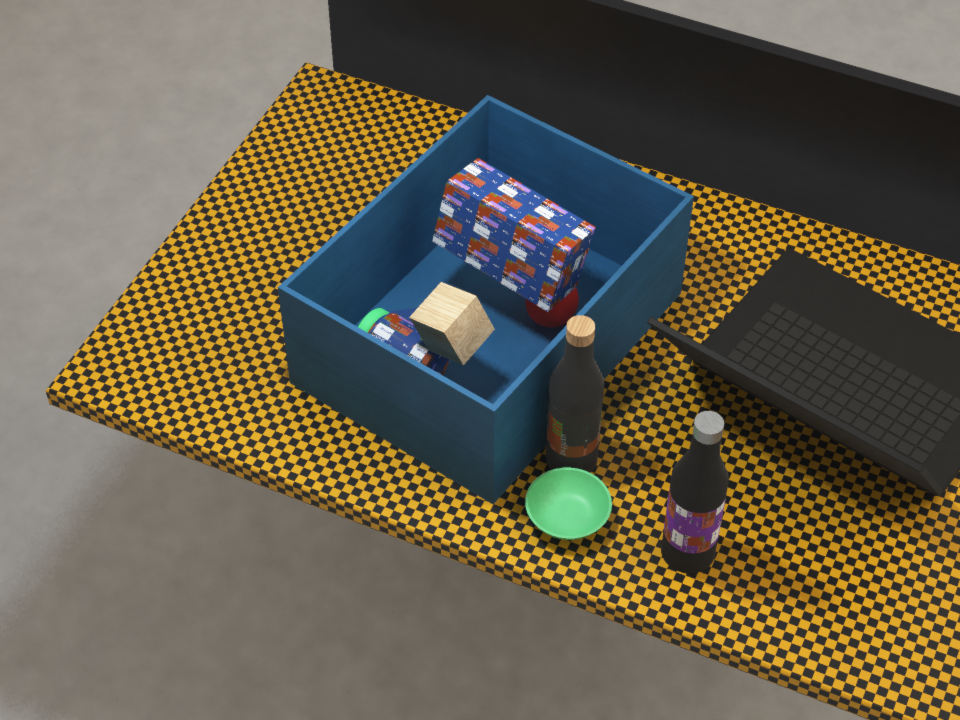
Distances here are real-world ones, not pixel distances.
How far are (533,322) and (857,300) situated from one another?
402mm

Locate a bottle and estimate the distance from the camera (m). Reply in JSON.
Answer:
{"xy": [696, 499], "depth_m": 1.820}

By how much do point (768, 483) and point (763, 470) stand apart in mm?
19

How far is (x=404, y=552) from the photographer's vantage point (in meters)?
2.892

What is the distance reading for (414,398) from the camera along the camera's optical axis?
1.940m

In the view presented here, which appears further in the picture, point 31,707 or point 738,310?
point 31,707

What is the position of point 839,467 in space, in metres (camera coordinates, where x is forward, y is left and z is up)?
(2.019, -0.414, -0.124)

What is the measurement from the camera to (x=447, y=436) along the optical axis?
6.393 ft

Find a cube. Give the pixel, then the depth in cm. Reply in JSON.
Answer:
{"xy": [452, 323], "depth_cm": 196.3}

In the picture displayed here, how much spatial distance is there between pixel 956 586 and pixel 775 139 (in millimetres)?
695

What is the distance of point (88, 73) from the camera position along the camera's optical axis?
3657 mm

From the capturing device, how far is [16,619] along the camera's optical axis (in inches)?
110.53

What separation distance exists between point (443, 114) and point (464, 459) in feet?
2.074

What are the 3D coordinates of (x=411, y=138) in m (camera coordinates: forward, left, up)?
(2.373, 0.093, 0.299)

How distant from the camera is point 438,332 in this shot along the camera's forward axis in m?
1.969

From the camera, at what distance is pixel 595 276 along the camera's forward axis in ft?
7.238

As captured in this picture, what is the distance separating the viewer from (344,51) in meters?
2.564

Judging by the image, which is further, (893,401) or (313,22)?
(313,22)

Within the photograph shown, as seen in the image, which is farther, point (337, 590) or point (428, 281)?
point (337, 590)
